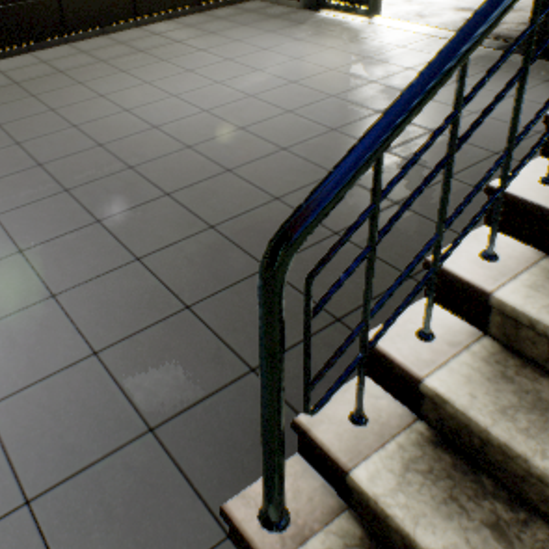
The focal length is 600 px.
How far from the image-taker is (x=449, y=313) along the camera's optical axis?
7.09ft

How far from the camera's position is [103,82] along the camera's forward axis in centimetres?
553

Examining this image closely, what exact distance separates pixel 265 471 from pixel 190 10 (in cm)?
719

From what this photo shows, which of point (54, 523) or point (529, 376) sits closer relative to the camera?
point (529, 376)

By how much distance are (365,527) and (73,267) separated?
1.97 meters

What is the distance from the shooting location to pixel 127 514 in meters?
2.13

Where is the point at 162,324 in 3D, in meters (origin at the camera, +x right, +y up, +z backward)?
(-0.54, -0.22, -2.85)

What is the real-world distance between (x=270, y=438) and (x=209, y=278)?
1.52 m

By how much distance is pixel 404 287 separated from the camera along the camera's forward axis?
3.10m

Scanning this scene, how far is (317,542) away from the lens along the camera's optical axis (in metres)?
1.92

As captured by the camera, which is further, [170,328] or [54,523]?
[170,328]

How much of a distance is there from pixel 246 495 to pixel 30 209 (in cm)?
245

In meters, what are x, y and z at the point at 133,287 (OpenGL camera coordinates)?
(-0.74, -0.06, -3.06)

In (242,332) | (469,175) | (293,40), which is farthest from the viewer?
(293,40)

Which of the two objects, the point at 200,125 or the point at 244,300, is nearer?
the point at 244,300

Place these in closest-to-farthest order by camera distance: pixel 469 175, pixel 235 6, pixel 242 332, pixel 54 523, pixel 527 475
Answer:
pixel 527 475, pixel 54 523, pixel 242 332, pixel 469 175, pixel 235 6

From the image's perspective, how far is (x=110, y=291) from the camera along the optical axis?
9.94ft

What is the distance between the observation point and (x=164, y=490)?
2209 millimetres

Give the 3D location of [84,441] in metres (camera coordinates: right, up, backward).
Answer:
(-0.74, -0.62, -2.34)

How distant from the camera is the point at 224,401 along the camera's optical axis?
8.27 feet

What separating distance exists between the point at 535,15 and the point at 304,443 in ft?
4.72

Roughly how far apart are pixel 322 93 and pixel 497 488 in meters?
3.93

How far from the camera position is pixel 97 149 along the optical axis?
14.2ft
